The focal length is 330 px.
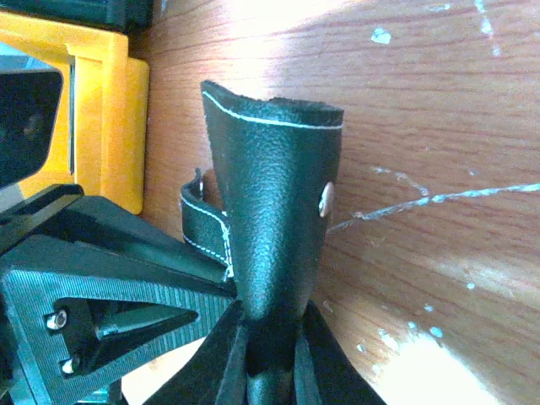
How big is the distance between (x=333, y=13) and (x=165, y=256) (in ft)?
0.356

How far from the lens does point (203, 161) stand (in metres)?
0.173

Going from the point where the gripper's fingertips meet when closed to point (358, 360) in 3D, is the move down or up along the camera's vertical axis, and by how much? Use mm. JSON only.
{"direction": "down", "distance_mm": 21}

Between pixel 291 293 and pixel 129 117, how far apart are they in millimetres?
170

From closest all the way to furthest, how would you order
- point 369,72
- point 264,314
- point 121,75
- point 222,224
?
1. point 264,314
2. point 369,72
3. point 222,224
4. point 121,75

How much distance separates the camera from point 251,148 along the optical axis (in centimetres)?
6.5

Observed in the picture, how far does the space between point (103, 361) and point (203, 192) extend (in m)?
0.086

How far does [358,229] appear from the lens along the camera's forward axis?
4.23 inches

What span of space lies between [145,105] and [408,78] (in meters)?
0.175

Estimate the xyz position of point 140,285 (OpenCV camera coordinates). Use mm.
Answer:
(-44, 29, 113)

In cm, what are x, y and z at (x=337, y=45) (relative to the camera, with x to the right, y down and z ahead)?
(2.2, -5.1, 10.8)

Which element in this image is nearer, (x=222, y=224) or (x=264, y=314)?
(x=264, y=314)

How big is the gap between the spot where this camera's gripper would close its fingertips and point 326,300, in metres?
0.031

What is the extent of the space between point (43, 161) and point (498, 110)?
0.161 meters

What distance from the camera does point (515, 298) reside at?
7.7 centimetres

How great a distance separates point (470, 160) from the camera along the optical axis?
0.082 m

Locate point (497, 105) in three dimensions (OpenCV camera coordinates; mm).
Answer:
(54, -22, 77)

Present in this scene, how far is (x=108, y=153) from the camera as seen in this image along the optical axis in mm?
186

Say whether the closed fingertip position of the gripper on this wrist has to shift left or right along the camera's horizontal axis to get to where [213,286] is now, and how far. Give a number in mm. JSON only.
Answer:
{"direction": "left", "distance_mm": 23}

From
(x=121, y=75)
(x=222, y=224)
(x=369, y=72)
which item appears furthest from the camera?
(x=121, y=75)

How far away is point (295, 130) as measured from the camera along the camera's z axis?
0.203ft

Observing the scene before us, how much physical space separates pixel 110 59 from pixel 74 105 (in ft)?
0.111

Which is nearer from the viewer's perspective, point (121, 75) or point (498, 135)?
point (498, 135)

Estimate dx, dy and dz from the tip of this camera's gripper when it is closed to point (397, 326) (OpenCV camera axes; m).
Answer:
(0.037, 0.005, 0.004)

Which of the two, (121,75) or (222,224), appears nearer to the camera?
(222,224)

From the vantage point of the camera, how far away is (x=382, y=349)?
104 mm

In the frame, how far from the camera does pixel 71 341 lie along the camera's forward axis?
0.387 ft
